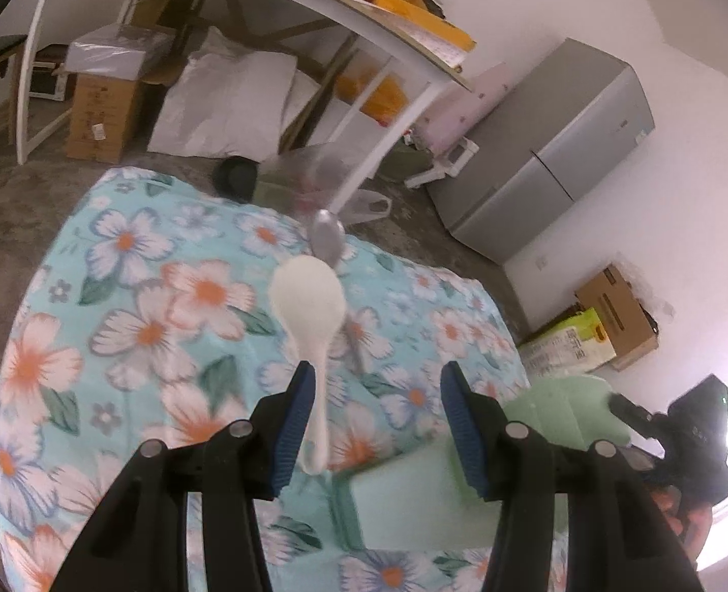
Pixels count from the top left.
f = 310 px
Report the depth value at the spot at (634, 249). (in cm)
132.6
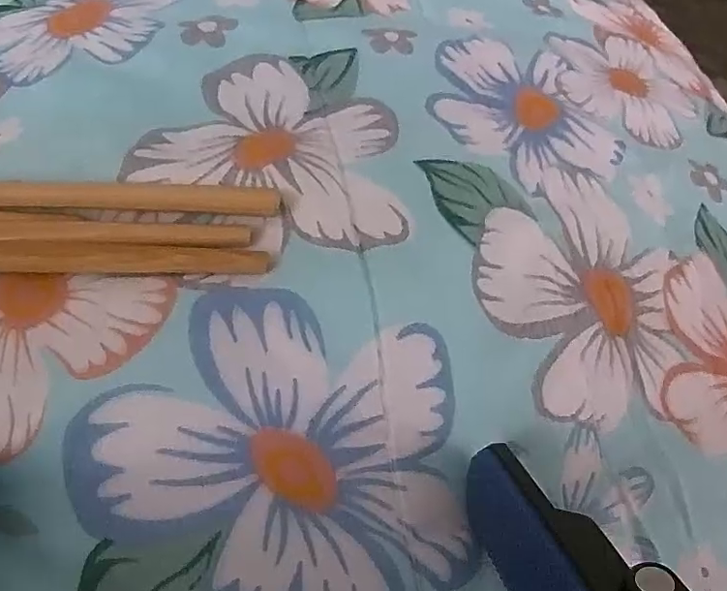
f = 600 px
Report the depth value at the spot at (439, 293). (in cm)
12.9
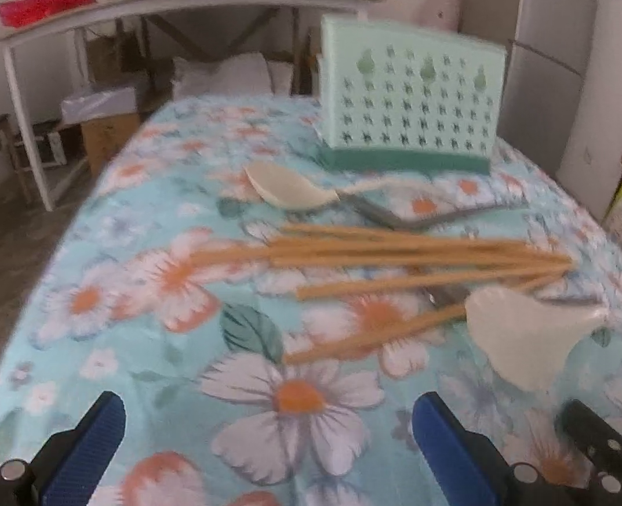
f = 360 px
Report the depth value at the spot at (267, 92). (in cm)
140.4
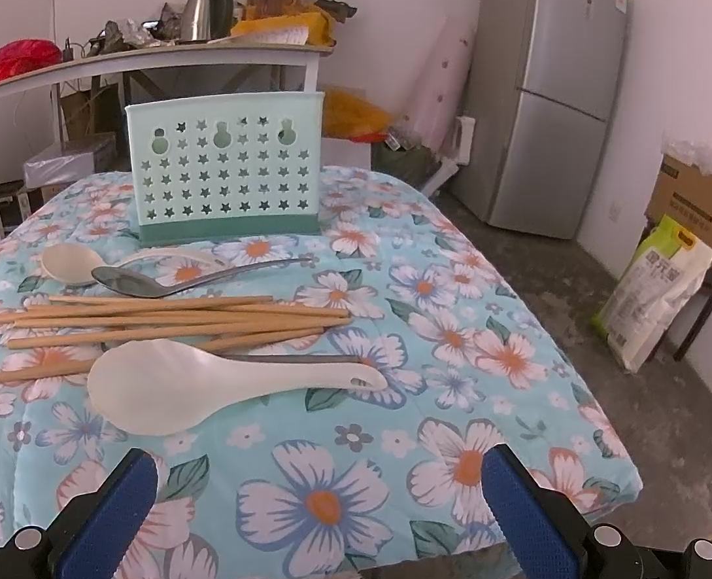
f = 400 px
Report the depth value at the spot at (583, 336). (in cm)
125.1
